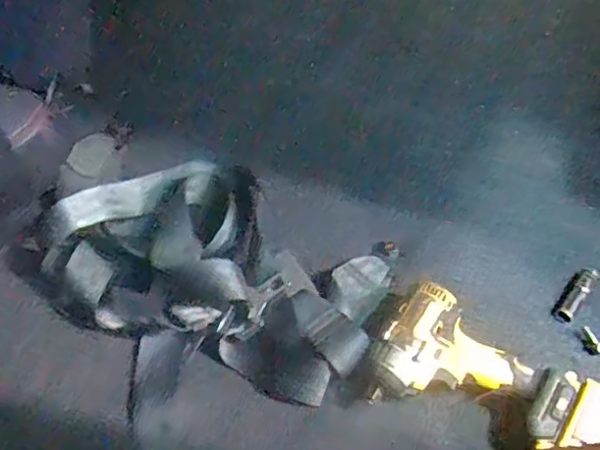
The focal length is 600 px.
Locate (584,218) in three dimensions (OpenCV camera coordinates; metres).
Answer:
(0.370, -0.008, 0.775)

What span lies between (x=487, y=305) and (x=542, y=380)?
0.13 m

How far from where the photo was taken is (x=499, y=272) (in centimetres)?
73.5

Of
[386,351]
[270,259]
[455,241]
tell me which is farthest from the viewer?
[455,241]

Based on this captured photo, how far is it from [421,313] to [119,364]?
321 mm

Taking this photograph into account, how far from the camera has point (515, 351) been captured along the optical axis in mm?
692

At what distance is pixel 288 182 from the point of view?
75.4 cm

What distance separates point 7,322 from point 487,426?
1.645 feet

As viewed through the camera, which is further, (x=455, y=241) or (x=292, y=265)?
(x=455, y=241)

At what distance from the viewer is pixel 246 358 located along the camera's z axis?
63.7 centimetres

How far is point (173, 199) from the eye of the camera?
72.5 centimetres

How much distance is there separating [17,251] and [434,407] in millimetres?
471

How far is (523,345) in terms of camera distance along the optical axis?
0.69 m

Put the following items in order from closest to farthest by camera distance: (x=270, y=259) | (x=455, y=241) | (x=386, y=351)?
(x=386, y=351) < (x=270, y=259) < (x=455, y=241)

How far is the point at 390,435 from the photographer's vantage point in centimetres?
61.5

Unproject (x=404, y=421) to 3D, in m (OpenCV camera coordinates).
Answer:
(0.107, 0.202, 0.623)

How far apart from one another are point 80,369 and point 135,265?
0.397 feet

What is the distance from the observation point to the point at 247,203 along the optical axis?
0.73m

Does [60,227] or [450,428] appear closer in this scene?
[450,428]

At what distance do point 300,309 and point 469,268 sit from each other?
232 mm

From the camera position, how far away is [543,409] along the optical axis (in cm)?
57.2

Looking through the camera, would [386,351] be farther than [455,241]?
No

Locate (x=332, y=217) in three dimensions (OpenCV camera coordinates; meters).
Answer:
(0.040, -0.009, 0.748)
